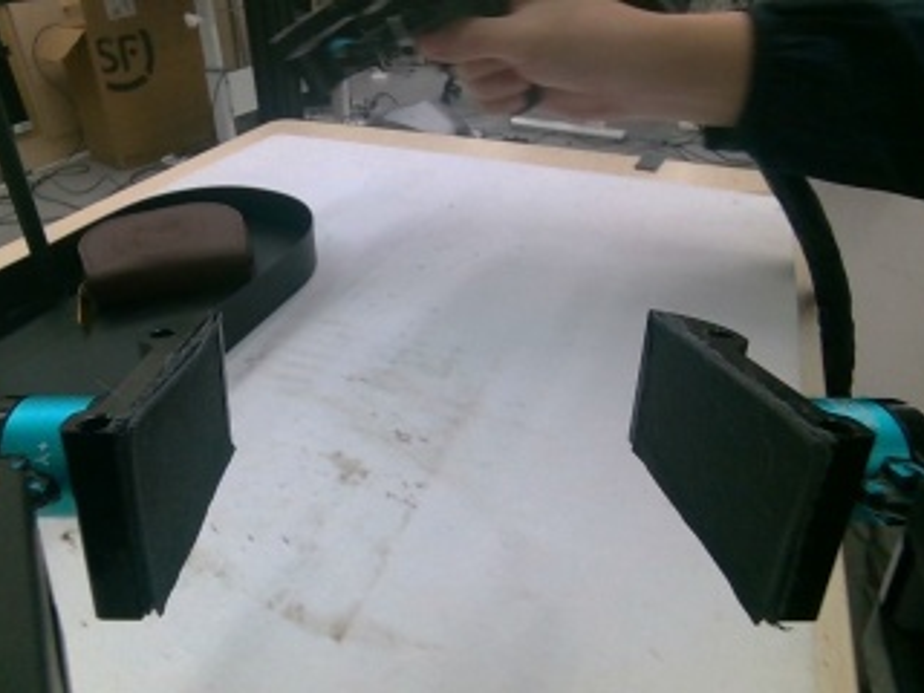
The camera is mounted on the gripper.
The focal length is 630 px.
Prompt: To keep the brown pouch located at [174, 252] in view, which half of the photo should you cover, the left or right?
Response: right

Prompt: Would the left arm have the shorter reach to the brown pouch located at [174, 252], if arms stood at the photo's left and right edges?
Response: yes

